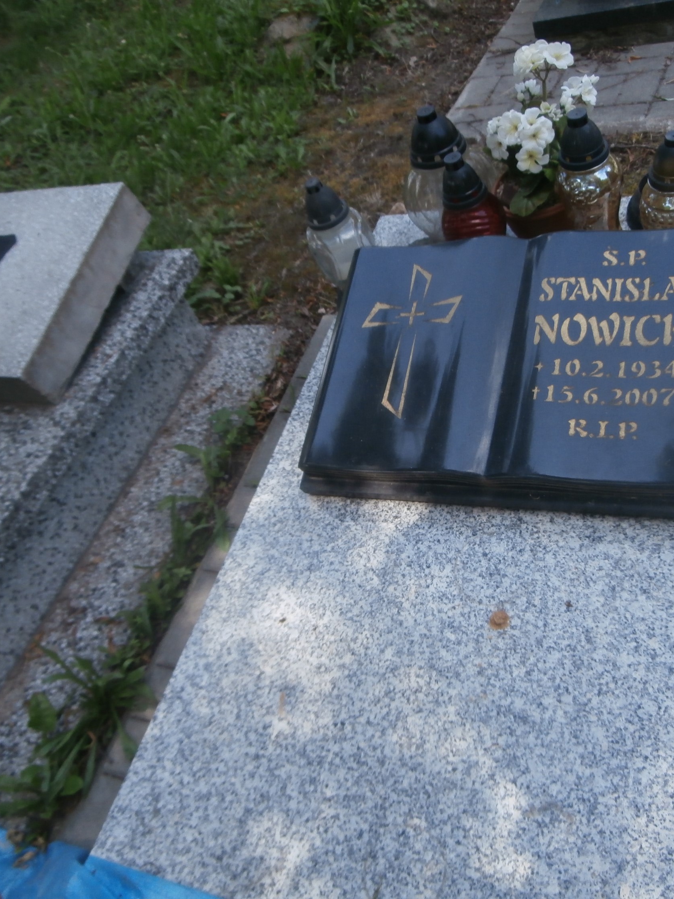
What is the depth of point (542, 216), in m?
1.387
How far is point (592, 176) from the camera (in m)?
1.243
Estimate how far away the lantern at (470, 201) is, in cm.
138.7
